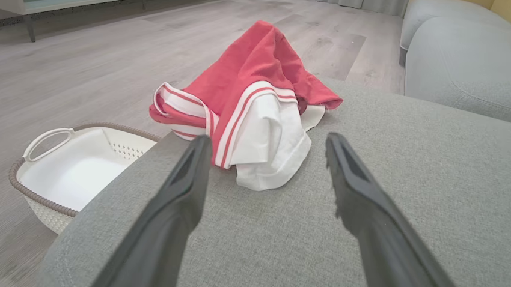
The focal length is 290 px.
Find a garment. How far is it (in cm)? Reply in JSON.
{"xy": [255, 101], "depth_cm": 26.5}
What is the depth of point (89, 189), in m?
0.614
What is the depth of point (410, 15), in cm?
200.8
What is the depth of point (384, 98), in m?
0.477
